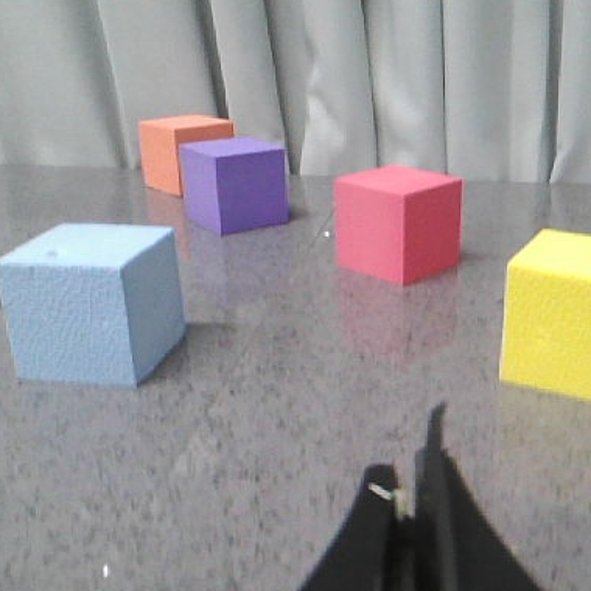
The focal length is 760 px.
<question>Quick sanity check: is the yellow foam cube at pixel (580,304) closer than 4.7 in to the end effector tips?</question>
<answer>no</answer>
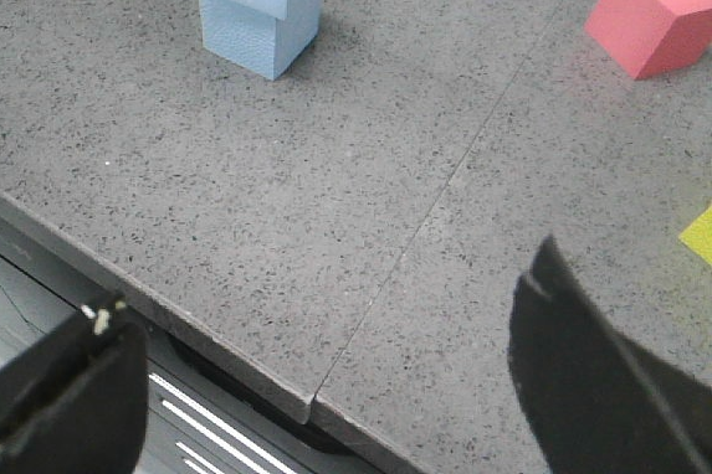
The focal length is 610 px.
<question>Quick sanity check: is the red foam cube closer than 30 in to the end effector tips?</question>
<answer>yes</answer>
